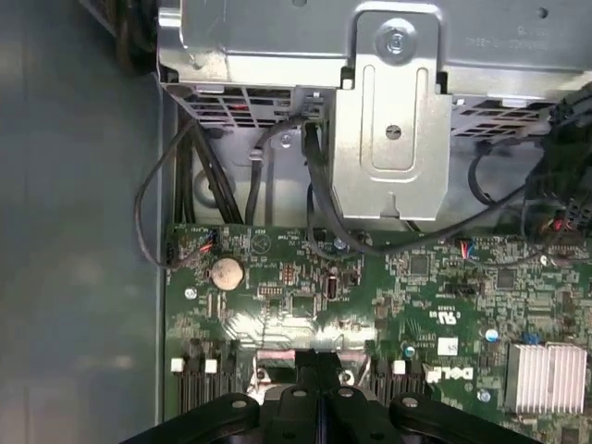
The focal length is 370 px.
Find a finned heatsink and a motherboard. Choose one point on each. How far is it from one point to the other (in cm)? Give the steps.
Finned heatsink: at (546, 375), depth ≈ 23.6 cm
Motherboard: at (490, 341), depth ≈ 24.2 cm
Offset in the image plane ≈ 3.9 cm
Depth offset = 24.2 - 23.6 = 0.6 cm
Straight-line distance = sqrt(offset in the image plane^2 + depth offset^2) = sqrt(3.9^2 + 0.6^2) = 3.9 cm
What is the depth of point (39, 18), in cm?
11.7
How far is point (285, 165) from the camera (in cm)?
24.9
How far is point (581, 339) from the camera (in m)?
0.245
